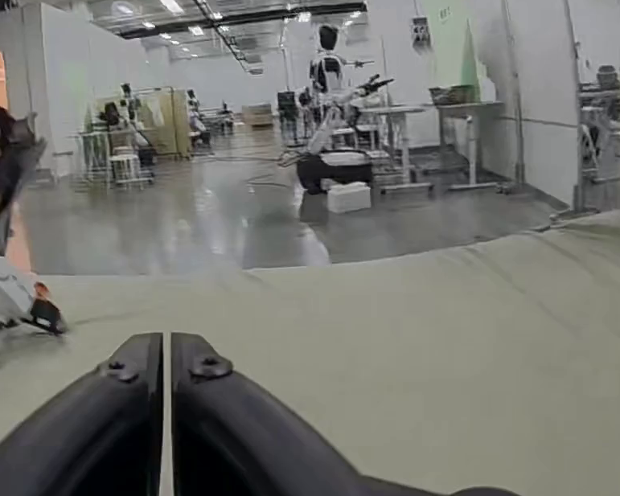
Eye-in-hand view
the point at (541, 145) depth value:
10.2 feet.
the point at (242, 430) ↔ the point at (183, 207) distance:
14.3 feet.
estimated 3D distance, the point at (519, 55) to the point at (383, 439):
11.2 feet.
